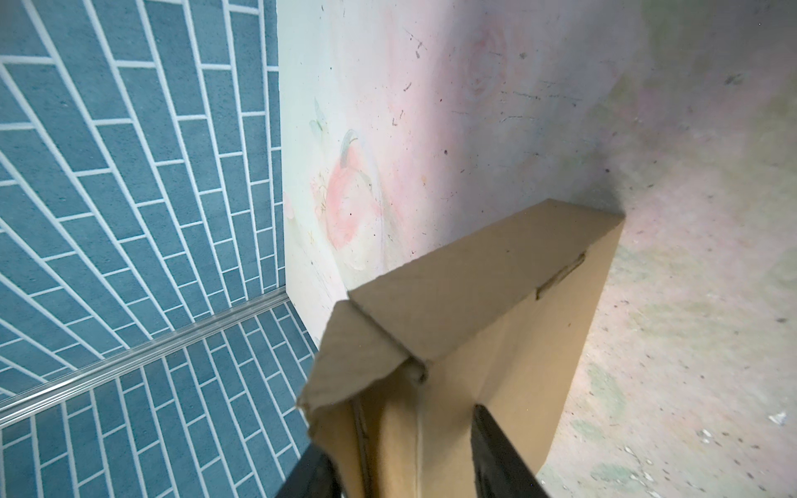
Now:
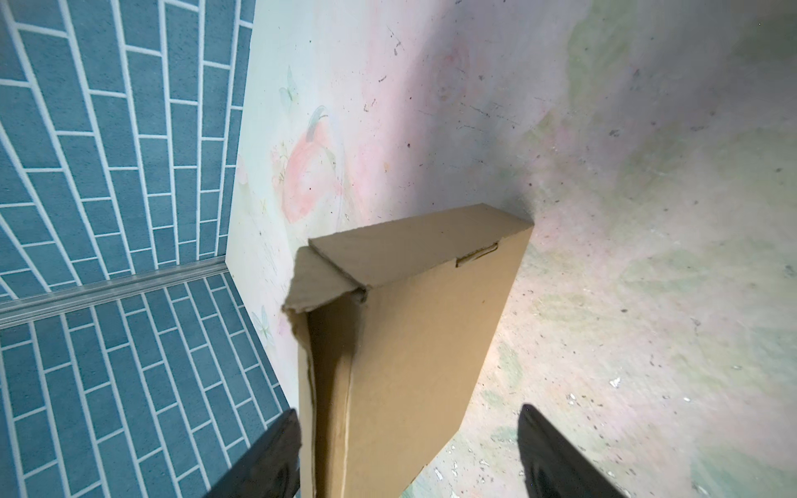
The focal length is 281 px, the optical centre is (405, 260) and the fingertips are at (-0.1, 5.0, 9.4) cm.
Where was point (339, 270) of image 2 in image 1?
[385, 334]
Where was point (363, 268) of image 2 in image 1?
[416, 330]
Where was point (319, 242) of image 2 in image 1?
[359, 295]
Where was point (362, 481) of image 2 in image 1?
out of view
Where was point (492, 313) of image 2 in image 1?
[578, 333]
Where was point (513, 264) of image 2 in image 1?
[602, 272]
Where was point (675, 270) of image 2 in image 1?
out of view
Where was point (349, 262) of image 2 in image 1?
[398, 320]
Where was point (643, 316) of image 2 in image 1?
out of view
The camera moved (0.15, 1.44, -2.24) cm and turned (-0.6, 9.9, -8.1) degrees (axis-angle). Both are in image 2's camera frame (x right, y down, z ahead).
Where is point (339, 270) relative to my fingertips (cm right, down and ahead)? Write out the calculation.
Match in image 1: (385, 334)
Lens distortion: small
With the camera's turn undone = (385, 334) rotated by (0.6, -9.9, 8.1) degrees = (325, 326)
Parallax in y = 326 - 270 = 56 px
Pixels from centre = 326 - 260 = 66 px
Depth = (focal length × move down - pixels from centre × move ahead) / parallax = (281 × 1.44 - 66 × (-2.24)) / 56 = (404.64 - (-147.84)) / 56 = 552.48 / 56 = 9.9 cm
Right of the camera = (x - centre x) × depth / focal length = (339 - 405) × 9.9 / 281 = -2.3 cm
Down from the camera = (y - centre y) × depth / focal length = (270 - 260) × 9.9 / 281 = 0.4 cm
Offset = (right, down, depth) - fingertips = (-2.3, 0.4, 9.9) - (-0.1, 5.0, 9.4) = (-2.2, -4.6, 0.5) cm
Between the fingers? no
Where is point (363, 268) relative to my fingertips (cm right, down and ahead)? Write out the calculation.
Match in image 1: (416, 330)
Lens distortion: small
With the camera's turn undone = (416, 330) rotated by (0.6, -9.9, 8.1) degrees = (357, 325)
Parallax in y = 325 - 268 = 57 px
Pixels from centre = 325 - 260 = 65 px
Depth = (focal length × move down - pixels from centre × move ahead) / parallax = (281 × 1.44 - 65 × (-2.24)) / 57 = (404.64 - (-145.6)) / 57 = 550.24 / 57 = 9.7 cm
Right of the camera = (x - centre x) × depth / focal length = (363 - 405) × 9.7 / 281 = -1.4 cm
Down from the camera = (y - centre y) × depth / focal length = (268 - 260) × 9.7 / 281 = 0.3 cm
Offset = (right, down, depth) - fingertips = (-1.4, 0.3, 9.7) - (-0.1, 5.0, 9.4) = (-1.3, -4.7, 0.3) cm
Between the fingers? no
